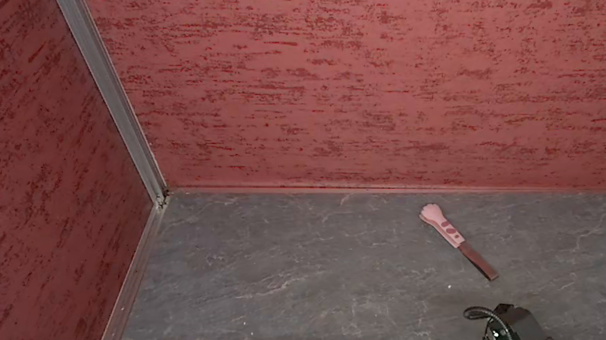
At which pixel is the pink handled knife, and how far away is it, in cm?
(431, 213), 115.3 cm
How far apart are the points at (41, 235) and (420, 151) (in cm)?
77.3
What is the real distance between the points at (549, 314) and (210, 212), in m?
0.804
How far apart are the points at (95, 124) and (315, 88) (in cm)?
44.7
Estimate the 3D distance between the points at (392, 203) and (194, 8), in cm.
58.6
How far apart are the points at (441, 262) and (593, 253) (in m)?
0.348
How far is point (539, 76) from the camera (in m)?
1.026
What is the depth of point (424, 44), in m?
0.968
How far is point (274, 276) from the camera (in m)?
1.080
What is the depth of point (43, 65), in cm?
85.1
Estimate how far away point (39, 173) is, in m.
0.834
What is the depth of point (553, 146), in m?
1.170
